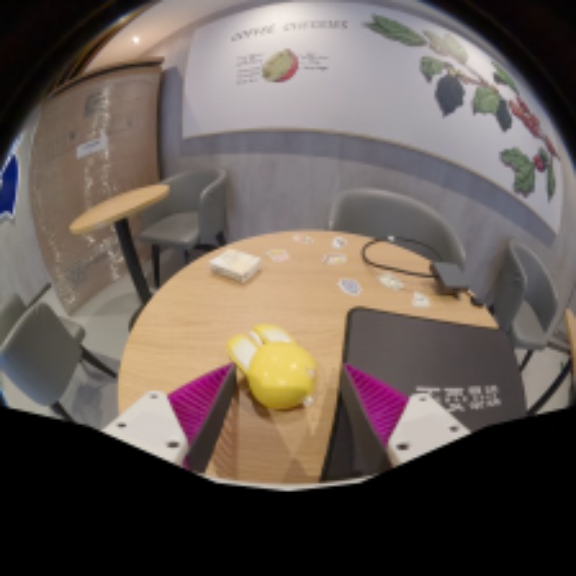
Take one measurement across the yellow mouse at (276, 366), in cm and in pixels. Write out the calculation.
True size: about 5.4 cm
Opposite edges: (249, 383), (305, 350)
Size in pixels = sqrt((305 - 249)^2 + (383 - 350)^2) = 65 px
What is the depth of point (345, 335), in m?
0.241
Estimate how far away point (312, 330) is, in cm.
25.1
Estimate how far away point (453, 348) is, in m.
0.219
